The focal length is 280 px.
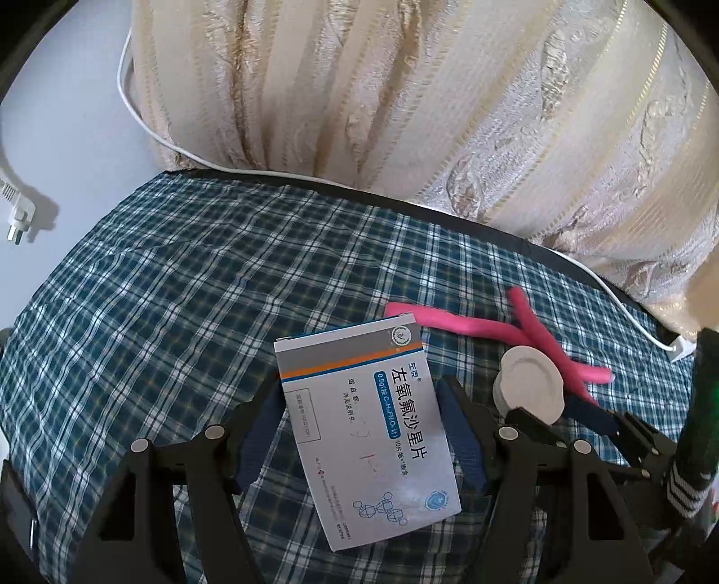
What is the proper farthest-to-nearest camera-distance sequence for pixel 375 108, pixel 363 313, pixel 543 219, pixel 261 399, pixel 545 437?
pixel 543 219, pixel 375 108, pixel 363 313, pixel 545 437, pixel 261 399

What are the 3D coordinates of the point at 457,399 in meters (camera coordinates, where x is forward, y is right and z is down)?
(0.095, 0.036, 0.036)

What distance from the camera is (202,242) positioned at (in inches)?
9.39

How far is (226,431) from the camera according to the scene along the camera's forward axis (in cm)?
7.2

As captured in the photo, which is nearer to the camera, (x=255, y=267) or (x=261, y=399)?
(x=261, y=399)

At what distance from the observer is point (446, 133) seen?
0.251 m

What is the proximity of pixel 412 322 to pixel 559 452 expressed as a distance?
81 millimetres

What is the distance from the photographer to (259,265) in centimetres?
23.0

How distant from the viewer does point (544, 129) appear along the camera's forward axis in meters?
0.210

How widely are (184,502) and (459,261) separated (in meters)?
0.313

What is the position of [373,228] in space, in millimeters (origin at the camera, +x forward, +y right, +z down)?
(292, 14, -82)

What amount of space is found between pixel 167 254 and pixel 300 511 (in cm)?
24.5

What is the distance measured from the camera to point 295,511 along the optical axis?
11.7cm

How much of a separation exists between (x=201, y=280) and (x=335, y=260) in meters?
0.121

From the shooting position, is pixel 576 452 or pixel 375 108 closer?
pixel 576 452

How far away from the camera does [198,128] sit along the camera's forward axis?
0.869ft

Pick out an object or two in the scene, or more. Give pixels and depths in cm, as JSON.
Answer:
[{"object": "grey-white cardboard medicine box", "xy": [366, 431], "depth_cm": 10.3}]

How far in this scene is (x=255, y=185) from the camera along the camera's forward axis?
317 millimetres
